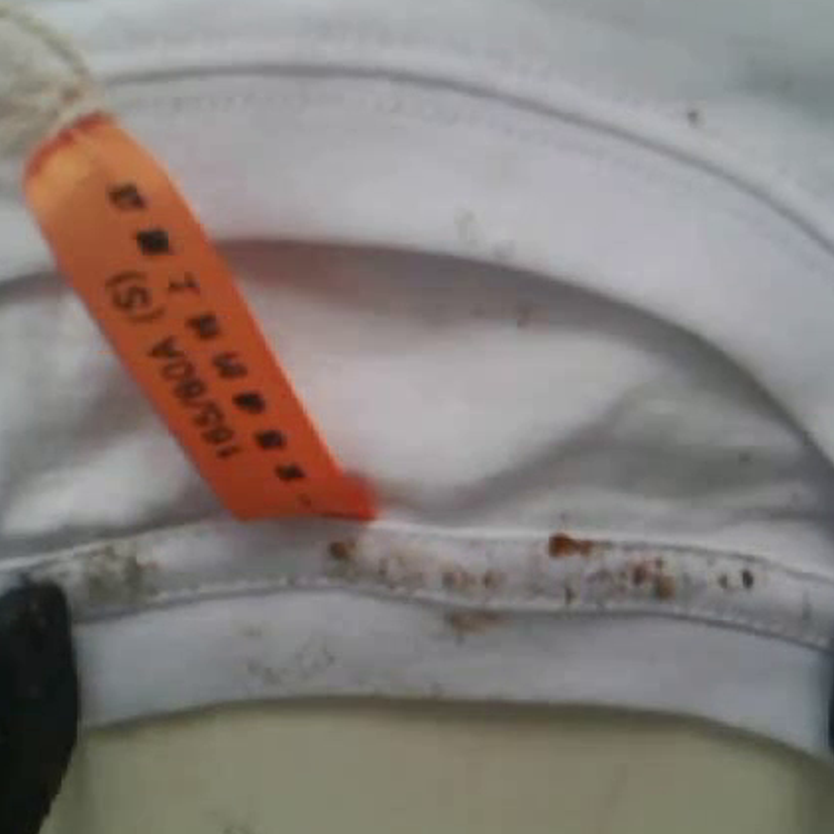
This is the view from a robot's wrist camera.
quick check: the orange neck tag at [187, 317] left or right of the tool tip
left
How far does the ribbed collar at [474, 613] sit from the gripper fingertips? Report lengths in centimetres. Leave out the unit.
0.6
